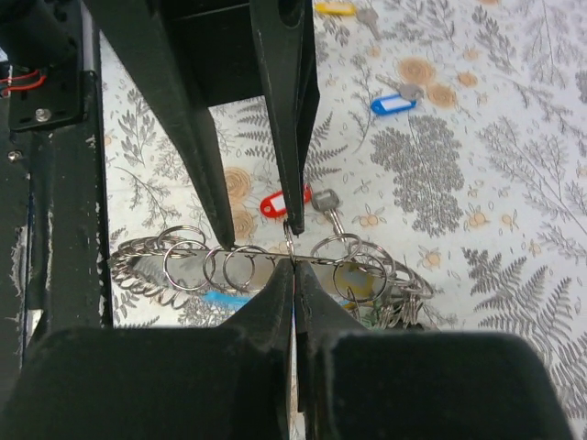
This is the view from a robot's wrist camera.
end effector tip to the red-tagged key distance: 18 cm
